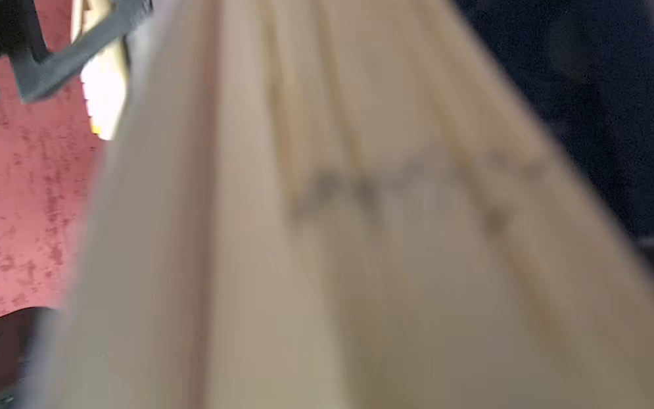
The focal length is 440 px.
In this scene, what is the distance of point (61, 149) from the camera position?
0.567 meters

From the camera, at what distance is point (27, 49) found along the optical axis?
0.615ft

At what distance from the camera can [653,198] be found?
0.067 meters

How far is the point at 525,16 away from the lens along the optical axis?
0.081 metres

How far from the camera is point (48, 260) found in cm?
58.0

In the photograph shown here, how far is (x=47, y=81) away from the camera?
19.1 centimetres

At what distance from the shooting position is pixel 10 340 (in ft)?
0.978

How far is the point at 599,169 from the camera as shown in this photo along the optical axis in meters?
0.076

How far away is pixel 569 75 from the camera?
3.04 inches
